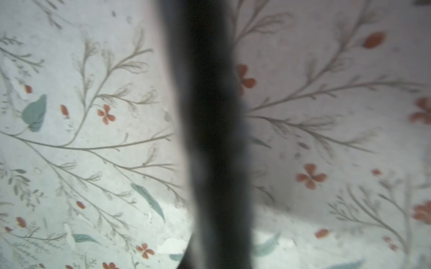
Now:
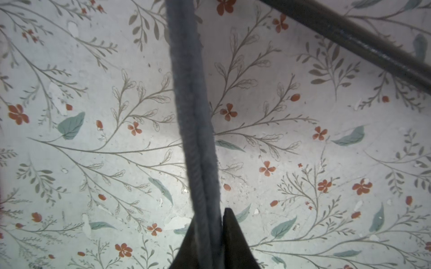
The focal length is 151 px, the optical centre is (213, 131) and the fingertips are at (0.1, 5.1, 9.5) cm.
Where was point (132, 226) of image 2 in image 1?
[118, 243]
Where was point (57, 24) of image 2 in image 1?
out of view
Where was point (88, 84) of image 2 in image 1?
[43, 54]
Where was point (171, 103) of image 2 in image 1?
[150, 71]
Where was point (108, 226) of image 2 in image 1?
[92, 241]
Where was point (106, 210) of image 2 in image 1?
[88, 221]
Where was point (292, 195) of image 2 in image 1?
[356, 223]
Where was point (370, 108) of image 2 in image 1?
out of view
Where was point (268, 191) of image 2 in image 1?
[311, 213]
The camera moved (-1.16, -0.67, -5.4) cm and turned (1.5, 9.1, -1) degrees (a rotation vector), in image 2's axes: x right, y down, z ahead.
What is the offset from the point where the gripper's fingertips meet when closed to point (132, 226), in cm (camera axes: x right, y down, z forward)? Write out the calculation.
Match in image 1: (118, 243)
Lens distortion: small
Without the rotation = (118, 243) rotated by (-1.5, -9.1, 1) degrees = (75, 262)
Shift in x = 75 - 132 = -57 px
Pixels from centre = 75 - 213 = -138 px
Depth = (focal length * move right - pixels from centre * move ahead) / shift = (151 * (-1.16) - (-138) * (-5.4)) / (-57) = (-175.16 - 745.2) / (-57) = -920.36 / (-57) = 16.1 cm
Right of the camera ~ -8.7 cm
Down from the camera ~ 9.5 cm
From the fingertips = (right, down, depth) - fingertips = (-8.7, 9.5, 16.1) - (0.1, 5.1, 9.5) = (-8.8, 4.4, 6.6) cm
Would closing now pinch that exact spot? no
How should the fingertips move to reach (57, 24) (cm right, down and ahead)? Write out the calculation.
Match in image 1: out of view, so can't triangulate
Depth by eye ~ 12.5 cm
Right of the camera ~ -13.0 cm
Down from the camera ~ -8.4 cm
From the fingertips = (right, down, depth) - fingertips = (-13.0, -8.4, 12.5) - (0.1, 5.1, 9.5) = (-13.1, -13.5, 3.0) cm
Would closing now pinch that exact spot? no
